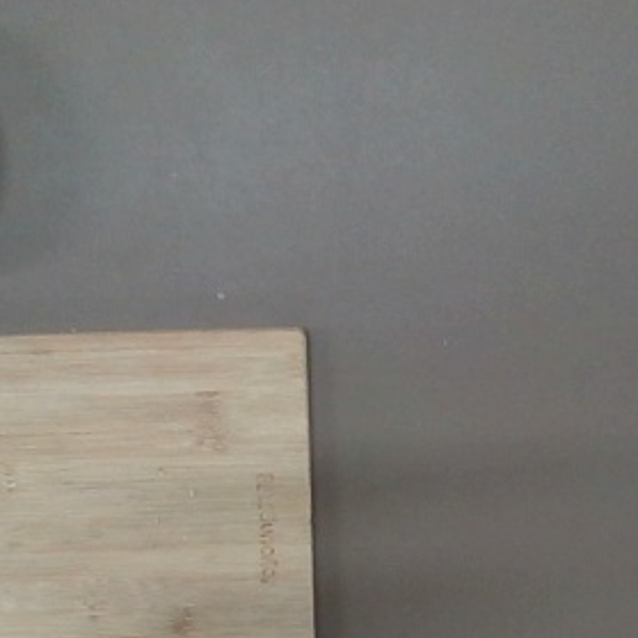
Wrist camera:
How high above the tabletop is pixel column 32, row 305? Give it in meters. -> 0.000 m.
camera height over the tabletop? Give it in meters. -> 0.528 m.
